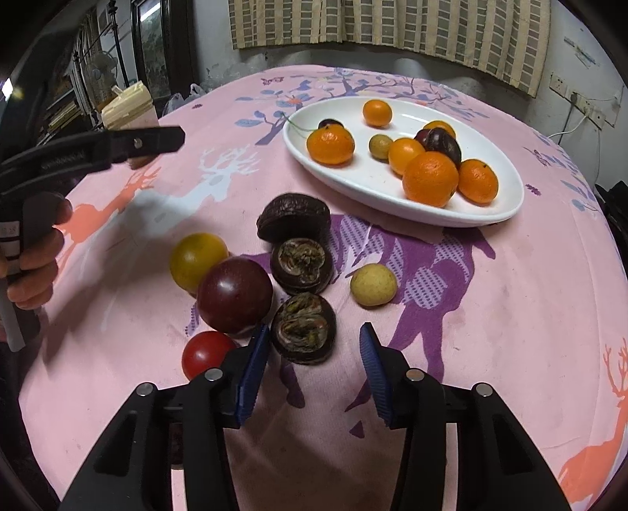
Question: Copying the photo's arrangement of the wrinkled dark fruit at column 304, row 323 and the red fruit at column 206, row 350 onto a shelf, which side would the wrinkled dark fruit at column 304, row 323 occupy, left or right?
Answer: Right.

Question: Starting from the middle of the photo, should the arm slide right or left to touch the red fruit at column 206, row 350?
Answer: Left.

